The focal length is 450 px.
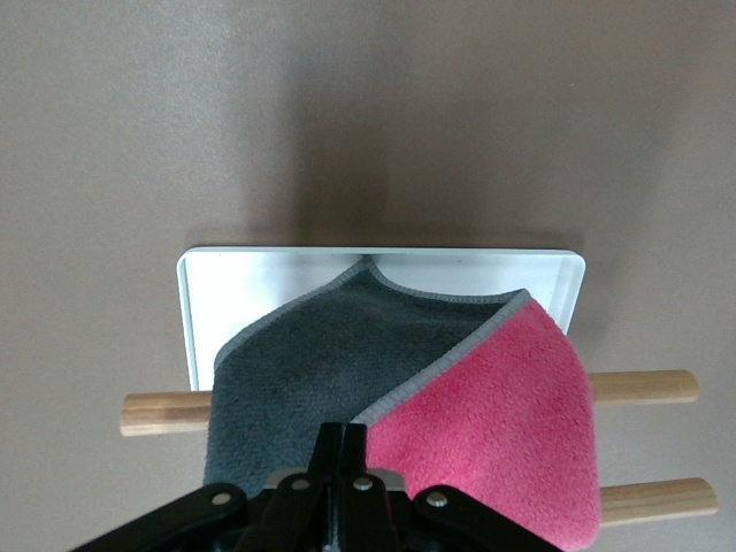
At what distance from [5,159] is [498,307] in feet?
0.808

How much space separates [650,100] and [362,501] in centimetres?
26.6

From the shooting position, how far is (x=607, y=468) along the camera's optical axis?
0.375 m

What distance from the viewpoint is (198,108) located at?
0.713 feet

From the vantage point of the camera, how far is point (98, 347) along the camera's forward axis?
0.260m

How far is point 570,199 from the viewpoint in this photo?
0.880 ft

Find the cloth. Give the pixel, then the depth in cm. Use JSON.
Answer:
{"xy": [460, 403], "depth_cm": 16.7}

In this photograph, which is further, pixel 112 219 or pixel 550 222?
pixel 550 222

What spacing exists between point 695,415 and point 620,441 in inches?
2.62

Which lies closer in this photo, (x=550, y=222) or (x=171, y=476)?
(x=550, y=222)

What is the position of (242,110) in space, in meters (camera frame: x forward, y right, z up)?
(0.221, -0.064, 0.085)

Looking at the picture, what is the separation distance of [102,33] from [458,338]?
207 millimetres

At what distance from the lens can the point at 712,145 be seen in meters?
0.269

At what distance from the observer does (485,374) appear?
6.83 inches

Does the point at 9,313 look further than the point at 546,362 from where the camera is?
Yes

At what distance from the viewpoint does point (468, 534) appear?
0.316 feet

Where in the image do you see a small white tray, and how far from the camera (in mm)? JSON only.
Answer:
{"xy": [380, 262], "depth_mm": 263}

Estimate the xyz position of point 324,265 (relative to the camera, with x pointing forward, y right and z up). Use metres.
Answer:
(0.258, -0.027, 0.009)

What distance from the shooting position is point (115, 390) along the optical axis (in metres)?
0.273
